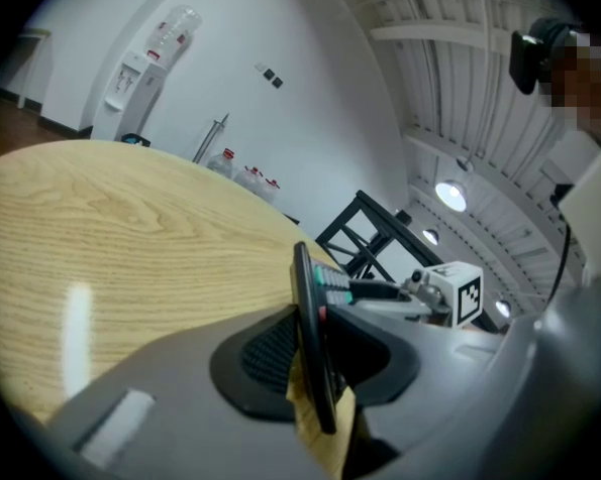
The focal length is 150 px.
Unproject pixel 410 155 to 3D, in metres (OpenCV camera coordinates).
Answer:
(2.397, -1.841, 2.600)

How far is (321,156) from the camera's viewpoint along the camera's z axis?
6.271ft

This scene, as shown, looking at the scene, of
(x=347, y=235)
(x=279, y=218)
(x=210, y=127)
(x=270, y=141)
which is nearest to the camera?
(x=279, y=218)

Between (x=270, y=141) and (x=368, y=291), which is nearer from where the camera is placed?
(x=368, y=291)

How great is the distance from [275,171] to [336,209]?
1488 millimetres

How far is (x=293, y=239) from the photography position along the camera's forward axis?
13.13 inches

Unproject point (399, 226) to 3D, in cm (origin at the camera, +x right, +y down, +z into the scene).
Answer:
(48.1, -6.4, 65.8)

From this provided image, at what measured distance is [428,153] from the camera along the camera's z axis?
226.7 cm

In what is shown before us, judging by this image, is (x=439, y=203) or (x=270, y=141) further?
(x=439, y=203)

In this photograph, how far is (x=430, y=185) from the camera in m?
3.070

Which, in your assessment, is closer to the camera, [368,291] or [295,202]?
[368,291]

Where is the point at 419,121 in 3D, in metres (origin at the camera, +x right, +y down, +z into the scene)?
(2.064, -2.067, 1.788)

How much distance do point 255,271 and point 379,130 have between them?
2808 mm

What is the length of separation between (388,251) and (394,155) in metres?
2.685

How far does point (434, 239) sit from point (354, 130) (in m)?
3.561

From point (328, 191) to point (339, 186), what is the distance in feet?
0.744

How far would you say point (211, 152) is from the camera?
50.77 inches

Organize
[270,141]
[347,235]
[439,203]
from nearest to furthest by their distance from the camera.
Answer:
[347,235]
[270,141]
[439,203]

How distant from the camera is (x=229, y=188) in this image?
0.933 ft

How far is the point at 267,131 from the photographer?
1391mm

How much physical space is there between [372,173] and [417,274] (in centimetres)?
294.8

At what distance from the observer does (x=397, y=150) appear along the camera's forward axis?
2.360m

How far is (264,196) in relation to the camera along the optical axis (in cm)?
176.1
